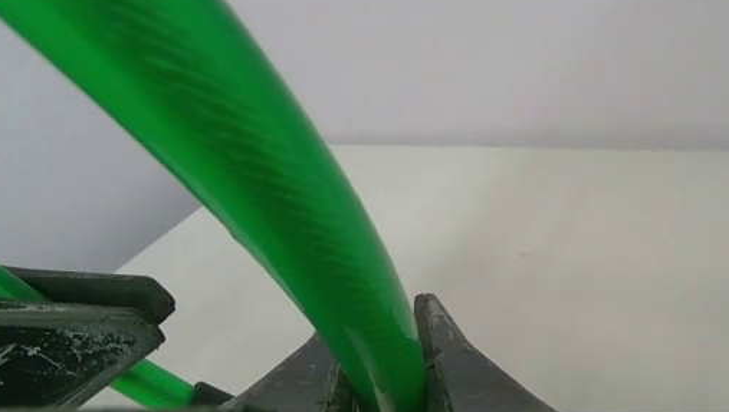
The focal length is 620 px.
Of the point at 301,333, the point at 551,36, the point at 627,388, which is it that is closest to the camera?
the point at 627,388

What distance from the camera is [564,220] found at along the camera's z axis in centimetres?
51.9

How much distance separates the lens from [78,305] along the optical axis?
0.17 meters

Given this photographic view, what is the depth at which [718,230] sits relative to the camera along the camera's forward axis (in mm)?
448

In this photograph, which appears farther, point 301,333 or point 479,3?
point 479,3

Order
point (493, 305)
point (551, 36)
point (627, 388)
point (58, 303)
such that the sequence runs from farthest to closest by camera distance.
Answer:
1. point (551, 36)
2. point (493, 305)
3. point (627, 388)
4. point (58, 303)

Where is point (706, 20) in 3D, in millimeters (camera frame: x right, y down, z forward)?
(285, -154, 505)

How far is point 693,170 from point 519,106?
0.19m

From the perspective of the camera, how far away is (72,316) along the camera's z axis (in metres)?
0.17

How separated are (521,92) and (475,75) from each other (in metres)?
0.05

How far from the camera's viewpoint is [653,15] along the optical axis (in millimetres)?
527

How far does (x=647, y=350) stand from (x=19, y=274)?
34.2 cm

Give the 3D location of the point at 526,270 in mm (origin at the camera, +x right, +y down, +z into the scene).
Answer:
(128, 51, 479)

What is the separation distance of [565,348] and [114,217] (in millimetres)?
594

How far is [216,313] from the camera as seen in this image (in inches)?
22.23

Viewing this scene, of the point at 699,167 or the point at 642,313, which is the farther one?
the point at 699,167

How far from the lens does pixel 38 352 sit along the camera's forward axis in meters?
0.17

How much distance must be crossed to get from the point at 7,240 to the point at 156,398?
595mm

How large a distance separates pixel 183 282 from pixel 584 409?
427mm

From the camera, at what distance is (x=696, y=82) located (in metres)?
0.54

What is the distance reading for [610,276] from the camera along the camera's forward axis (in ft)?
1.45

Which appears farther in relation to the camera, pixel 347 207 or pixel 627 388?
pixel 627 388

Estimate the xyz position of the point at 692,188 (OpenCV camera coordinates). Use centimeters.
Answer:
(27.2, -1.4, 50.1)
